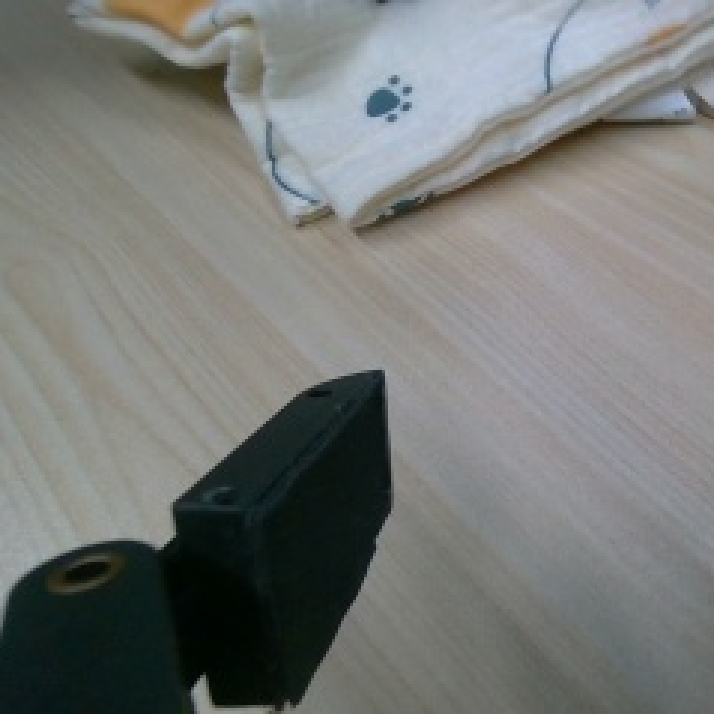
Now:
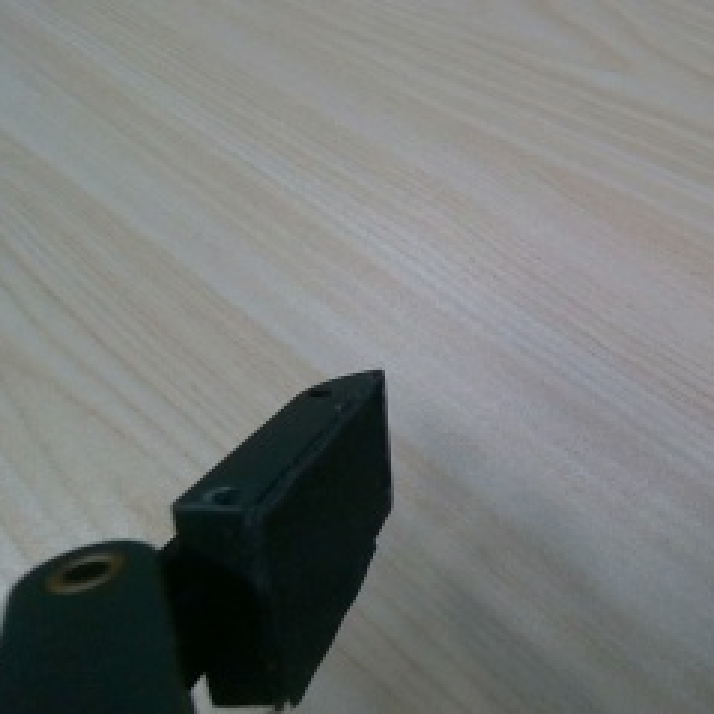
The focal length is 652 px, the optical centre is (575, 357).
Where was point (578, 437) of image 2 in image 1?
[613, 526]
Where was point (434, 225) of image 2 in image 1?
[496, 299]
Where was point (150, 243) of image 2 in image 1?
[235, 291]
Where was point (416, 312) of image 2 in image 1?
[473, 384]
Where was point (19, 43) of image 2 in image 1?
[135, 83]
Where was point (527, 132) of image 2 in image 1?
[590, 212]
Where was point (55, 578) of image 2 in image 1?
on the gripper
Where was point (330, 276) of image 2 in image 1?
[396, 340]
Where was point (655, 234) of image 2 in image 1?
[704, 328]
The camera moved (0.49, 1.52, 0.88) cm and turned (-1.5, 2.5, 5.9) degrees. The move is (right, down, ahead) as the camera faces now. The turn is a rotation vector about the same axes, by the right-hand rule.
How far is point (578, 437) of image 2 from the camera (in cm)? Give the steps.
Same point in image 1: (613, 526)
Lens distortion: small
With the camera's turn undone = (613, 526) rotated by (1.5, -2.5, -5.9) degrees = (601, 504)
Disparity in y = 504 - 437 = 67 px
Pixels from centre = 504 - 357 = 147 px
Depth = (focal length · move down - pixels from centre · move ahead) / disparity = (652 · 1.52 - 147 · 0.88) / 67 = (991.04 - 129.36) / 67 = 861.68 / 67 = 12.9 cm
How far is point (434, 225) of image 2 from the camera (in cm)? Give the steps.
Same point in image 1: (496, 299)
Lens distortion: small
With the camera's turn undone = (496, 299) rotated by (1.5, -2.5, -5.9) degrees = (460, 291)
Disparity in y = 291 - 225 = 66 px
Pixels from centre = 291 - 357 = -66 px
Depth = (focal length · move down - pixels from centre · move ahead) / disparity = (652 · 1.52 - (-66) · 0.88) / 66 = (991.04 - (-58.08)) / 66 = 1049.12 / 66 = 15.9 cm
